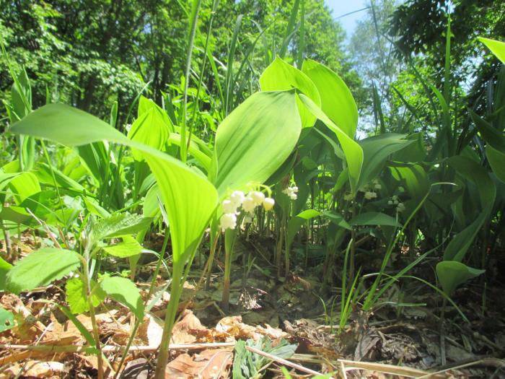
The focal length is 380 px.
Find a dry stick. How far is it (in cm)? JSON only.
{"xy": [283, 361], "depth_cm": 32.2}
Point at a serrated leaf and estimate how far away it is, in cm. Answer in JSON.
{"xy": [41, 268], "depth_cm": 23.9}
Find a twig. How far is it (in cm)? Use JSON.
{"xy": [383, 368], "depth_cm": 31.8}
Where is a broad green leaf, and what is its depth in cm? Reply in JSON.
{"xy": [167, 171], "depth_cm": 23.5}
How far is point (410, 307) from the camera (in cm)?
47.8
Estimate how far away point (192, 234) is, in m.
0.264
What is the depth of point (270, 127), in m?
0.293
